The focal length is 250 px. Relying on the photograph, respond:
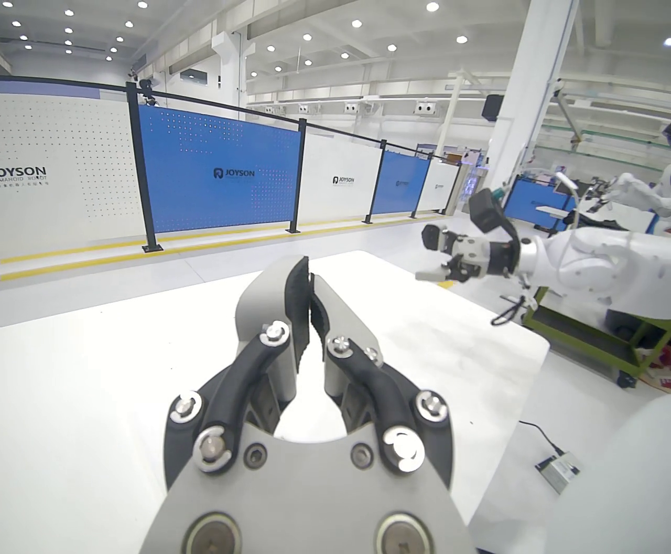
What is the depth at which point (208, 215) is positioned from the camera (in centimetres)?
221.2

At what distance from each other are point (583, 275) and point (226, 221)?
2.432 metres

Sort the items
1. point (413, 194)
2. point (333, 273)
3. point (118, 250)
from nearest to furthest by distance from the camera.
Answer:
point (333, 273)
point (118, 250)
point (413, 194)

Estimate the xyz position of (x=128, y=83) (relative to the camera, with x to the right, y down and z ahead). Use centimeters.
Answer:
(-122.6, -127.1, 150.2)

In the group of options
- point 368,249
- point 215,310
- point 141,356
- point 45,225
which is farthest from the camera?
point 368,249

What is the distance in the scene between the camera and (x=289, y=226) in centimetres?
295.3

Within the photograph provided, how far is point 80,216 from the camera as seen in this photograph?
5.331ft

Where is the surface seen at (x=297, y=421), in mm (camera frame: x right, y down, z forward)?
(-26, 183, 322)

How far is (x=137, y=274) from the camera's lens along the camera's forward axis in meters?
1.640

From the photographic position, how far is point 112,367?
347mm

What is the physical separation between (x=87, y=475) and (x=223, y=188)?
2.297m

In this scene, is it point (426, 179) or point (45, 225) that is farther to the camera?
point (426, 179)

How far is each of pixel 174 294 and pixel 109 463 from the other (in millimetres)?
336

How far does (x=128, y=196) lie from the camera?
5.782 ft

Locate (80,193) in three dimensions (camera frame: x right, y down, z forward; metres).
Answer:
(-1.573, -0.576, 1.569)

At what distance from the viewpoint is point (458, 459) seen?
29.7 cm

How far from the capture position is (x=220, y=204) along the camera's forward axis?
2242mm

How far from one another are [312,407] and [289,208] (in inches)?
103.61

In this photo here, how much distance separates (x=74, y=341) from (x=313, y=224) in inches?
117.70

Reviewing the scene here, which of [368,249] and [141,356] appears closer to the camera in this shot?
[141,356]

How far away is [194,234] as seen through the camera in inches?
87.39

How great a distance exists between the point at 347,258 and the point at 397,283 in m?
0.187

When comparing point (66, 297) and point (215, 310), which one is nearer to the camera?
point (215, 310)
